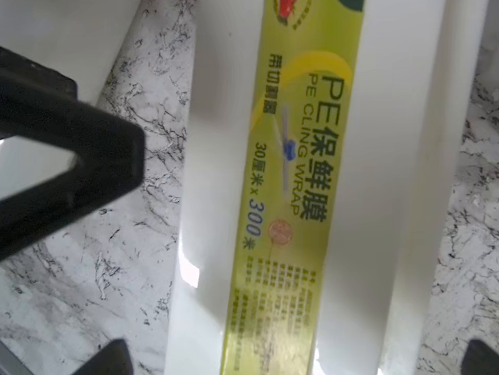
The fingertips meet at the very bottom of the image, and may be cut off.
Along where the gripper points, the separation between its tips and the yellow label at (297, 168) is 1.1 in.
